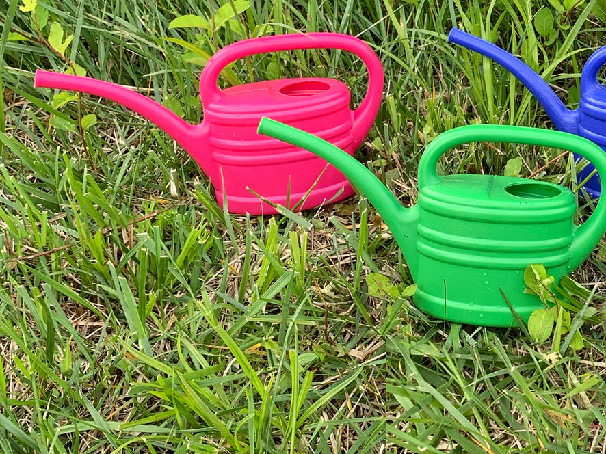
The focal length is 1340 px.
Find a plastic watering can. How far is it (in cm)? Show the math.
Position in the image: (479, 221)
Endpoints: (259, 130), (594, 246)
Span in pixels = √((594 − 259)² + (246 − 130)²) = 355 px
Real span ≈ 31.7 cm
Distance from the camera = focal length × real span / span in pixels = 1340 × 31.7 / 355 = 119.7 cm
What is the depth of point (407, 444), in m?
1.12
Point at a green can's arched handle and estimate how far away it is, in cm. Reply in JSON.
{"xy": [543, 141], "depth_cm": 115.9}
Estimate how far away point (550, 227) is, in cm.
118.1
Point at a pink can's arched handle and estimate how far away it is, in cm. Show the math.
Position in the image: (303, 44)
Endpoints: (213, 56), (383, 79)
Span in pixels = √((383 − 213)² + (79 − 56)²) = 172 px
Real span ≈ 17.1 cm
Distance from the camera = focal length × real span / span in pixels = 1340 × 17.1 / 172 = 133.2 cm
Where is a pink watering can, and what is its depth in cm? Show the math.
Position in the image: (239, 119)
Endpoints: (34, 85), (366, 131)
Span in pixels = √((366 − 34)² + (131 − 85)²) = 335 px
Real span ≈ 33.6 cm
Distance from the camera = focal length × real span / span in pixels = 1340 × 33.6 / 335 = 134.4 cm
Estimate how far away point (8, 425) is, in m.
1.14
